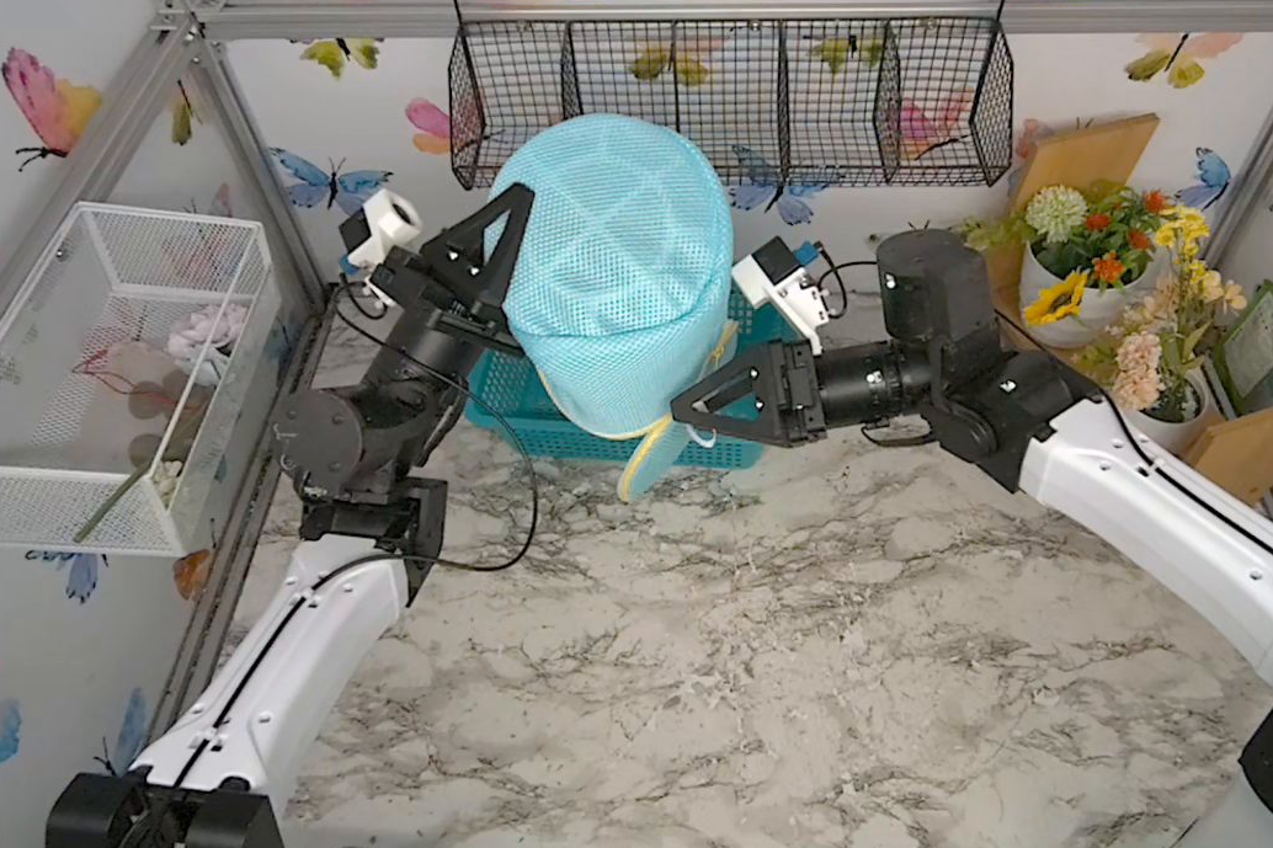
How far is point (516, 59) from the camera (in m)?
0.973
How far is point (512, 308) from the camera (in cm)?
59.0
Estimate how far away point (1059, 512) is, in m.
0.565
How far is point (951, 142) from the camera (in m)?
1.100
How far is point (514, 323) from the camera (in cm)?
59.0
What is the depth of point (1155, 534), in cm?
50.7
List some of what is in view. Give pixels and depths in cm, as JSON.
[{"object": "white pot yellow pink flowers", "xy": [1150, 352], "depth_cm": 87.0}, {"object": "white pot orange flowers", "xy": [1085, 251], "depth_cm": 99.2}, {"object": "wooden zigzag shelf", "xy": [1104, 155], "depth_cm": 99.9}]
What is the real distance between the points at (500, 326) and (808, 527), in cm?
51.5
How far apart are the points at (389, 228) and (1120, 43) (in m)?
0.808
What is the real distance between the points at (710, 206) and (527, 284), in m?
0.128
